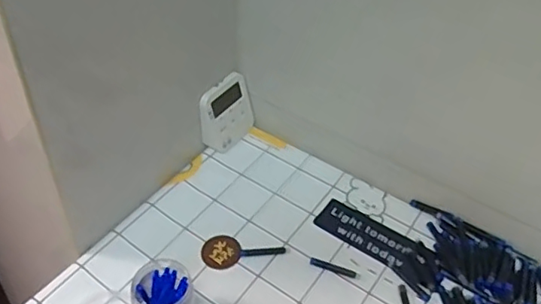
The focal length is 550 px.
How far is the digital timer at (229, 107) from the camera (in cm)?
66.4
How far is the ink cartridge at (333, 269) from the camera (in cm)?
54.0
